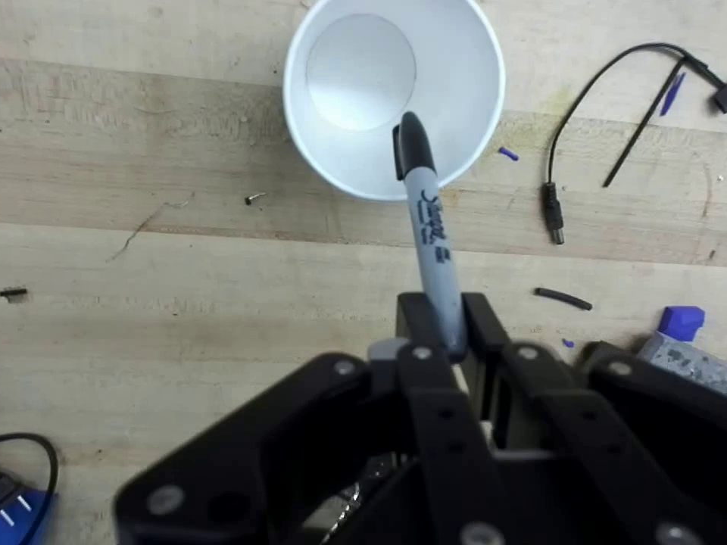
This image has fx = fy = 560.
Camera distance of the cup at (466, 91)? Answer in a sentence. The distance from the camera to the cup at (466, 91) is 25.5 centimeters.
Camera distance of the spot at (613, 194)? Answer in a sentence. The distance from the camera to the spot at (613, 194) is 37.5 centimeters.
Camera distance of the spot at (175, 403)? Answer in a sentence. The distance from the camera to the spot at (175, 403) is 38.9 centimeters.
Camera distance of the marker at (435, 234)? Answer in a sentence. The distance from the camera to the marker at (435, 234) is 17.9 centimeters.
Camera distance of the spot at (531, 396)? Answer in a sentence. The distance from the camera to the spot at (531, 396) is 11.0 centimeters.
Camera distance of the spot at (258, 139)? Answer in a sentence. The distance from the camera to the spot at (258, 139) is 32.5 centimeters.
